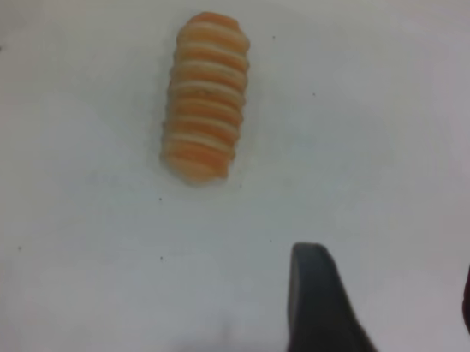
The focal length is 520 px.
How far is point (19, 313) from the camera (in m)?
0.376
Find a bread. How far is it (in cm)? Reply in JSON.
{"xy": [205, 95], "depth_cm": 40.3}
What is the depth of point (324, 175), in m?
0.434
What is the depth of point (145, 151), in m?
0.426
